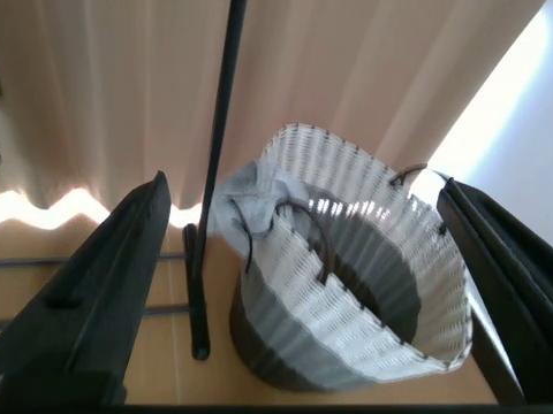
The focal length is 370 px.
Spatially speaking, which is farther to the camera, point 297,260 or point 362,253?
point 362,253

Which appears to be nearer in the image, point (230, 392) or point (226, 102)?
point (226, 102)

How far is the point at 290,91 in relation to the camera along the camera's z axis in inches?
36.61

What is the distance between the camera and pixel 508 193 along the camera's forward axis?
0.963m

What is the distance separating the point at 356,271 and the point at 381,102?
463 millimetres

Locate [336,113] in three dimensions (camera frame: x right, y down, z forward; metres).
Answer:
(0.165, -0.254, 1.018)

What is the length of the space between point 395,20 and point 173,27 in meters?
0.498

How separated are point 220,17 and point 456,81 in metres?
0.646

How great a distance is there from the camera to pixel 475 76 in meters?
0.987

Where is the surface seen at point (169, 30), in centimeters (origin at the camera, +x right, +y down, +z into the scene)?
(-20.9, -34.9, 74.0)

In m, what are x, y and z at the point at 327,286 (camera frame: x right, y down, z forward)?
(0.073, 0.114, 0.533)

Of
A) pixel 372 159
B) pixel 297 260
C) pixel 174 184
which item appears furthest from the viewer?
pixel 174 184

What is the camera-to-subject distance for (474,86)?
101.3 cm

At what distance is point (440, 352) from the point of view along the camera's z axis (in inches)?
22.78

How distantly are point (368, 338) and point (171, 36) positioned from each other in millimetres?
667

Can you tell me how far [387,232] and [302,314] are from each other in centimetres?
30.4

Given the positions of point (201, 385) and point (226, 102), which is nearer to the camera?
point (226, 102)

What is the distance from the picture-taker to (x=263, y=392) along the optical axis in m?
0.829

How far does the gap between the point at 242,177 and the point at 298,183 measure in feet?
0.333

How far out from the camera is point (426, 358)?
1.639 feet

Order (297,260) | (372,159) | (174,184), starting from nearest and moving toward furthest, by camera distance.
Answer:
(297,260) → (372,159) → (174,184)

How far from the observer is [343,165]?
2.562 feet

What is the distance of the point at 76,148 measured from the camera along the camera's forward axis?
0.884 m
